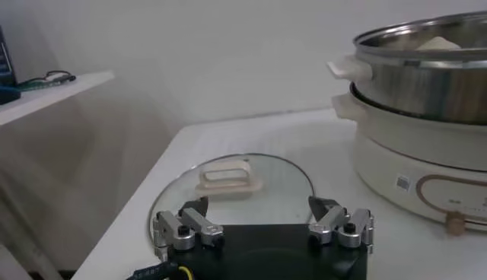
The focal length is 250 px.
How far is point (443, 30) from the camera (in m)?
0.414
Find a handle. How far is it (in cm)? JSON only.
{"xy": [348, 68], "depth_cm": 33.1}
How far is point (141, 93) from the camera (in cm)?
75.0
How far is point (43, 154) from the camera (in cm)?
88.7
